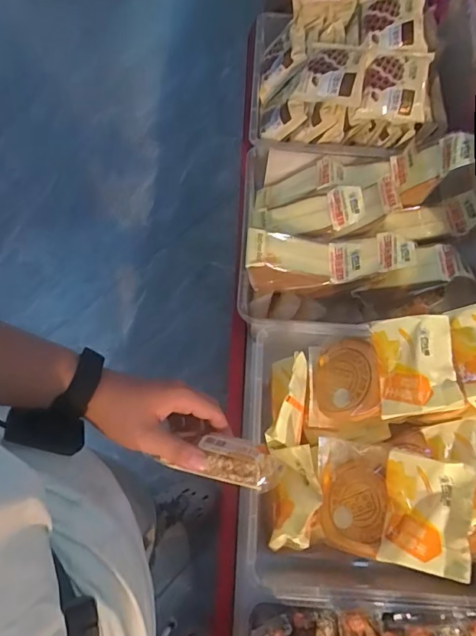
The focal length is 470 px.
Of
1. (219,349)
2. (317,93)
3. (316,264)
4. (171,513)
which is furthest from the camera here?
(219,349)

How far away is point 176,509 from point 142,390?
2.924 ft

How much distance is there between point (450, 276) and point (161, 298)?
3.554 ft

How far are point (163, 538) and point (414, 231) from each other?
3.196ft

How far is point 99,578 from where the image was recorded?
0.296 m

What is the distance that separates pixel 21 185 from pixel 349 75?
4.571 ft

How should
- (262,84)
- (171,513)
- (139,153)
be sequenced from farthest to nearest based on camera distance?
(139,153)
(171,513)
(262,84)

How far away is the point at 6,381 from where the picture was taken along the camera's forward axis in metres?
0.388

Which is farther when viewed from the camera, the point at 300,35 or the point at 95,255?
the point at 95,255

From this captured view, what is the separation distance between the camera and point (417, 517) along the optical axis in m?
0.456

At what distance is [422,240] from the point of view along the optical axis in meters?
0.653

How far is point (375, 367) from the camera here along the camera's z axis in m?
0.534

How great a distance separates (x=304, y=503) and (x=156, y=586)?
87.2 cm

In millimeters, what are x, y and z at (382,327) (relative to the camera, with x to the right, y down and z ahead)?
(166, 11, 539)

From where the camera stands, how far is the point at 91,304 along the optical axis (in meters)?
1.487

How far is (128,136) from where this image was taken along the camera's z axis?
169.9 cm

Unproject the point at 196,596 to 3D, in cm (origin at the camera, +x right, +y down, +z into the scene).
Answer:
(-10.2, 67.7, 113.9)

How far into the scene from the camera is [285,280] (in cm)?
63.0

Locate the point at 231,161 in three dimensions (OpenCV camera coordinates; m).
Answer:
(-0.022, -0.539, 1.610)

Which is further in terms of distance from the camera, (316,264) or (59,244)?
(59,244)

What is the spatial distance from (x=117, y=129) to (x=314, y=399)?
147.3cm

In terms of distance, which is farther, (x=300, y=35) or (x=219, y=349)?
(x=219, y=349)

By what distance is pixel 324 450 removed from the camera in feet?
1.814
